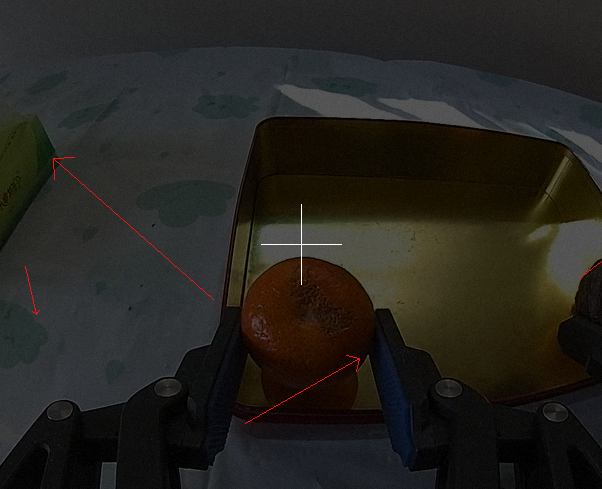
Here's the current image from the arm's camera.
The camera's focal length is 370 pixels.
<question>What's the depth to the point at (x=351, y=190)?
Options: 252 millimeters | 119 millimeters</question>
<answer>252 millimeters</answer>
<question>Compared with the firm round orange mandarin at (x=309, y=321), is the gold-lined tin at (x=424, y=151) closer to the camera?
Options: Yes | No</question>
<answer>No</answer>
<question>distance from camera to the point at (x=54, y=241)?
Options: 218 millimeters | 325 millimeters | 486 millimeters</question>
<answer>218 millimeters</answer>
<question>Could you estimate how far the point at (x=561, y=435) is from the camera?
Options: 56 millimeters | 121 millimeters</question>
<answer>56 millimeters</answer>
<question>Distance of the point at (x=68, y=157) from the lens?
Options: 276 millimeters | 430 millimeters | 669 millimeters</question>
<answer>276 millimeters</answer>
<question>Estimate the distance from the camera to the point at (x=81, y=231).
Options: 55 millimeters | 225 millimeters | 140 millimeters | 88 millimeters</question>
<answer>225 millimeters</answer>
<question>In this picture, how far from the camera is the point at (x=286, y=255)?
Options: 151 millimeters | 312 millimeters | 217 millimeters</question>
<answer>217 millimeters</answer>
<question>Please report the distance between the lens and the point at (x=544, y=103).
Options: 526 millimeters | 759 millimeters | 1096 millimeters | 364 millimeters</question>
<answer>364 millimeters</answer>
